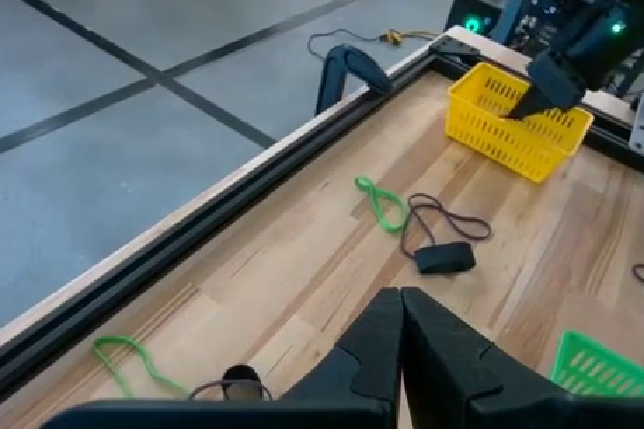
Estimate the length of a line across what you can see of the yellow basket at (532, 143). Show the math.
Actual size ~ 16.3 cm
Opposite edges: (449, 91), (574, 153)
Size in pixels = sqrt((574 - 449)**2 + (153 - 91)**2) = 140 px
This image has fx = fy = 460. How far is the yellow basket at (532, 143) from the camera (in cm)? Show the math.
Depth = focal length * actual size / size in pixels = 460 * 16.3 / 140 = 53.6 cm
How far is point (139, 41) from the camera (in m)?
2.19
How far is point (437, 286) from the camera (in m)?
0.39
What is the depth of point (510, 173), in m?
0.52
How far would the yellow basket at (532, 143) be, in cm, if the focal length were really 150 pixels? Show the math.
Depth = focal length * actual size / size in pixels = 150 * 16.3 / 140 = 17.5 cm
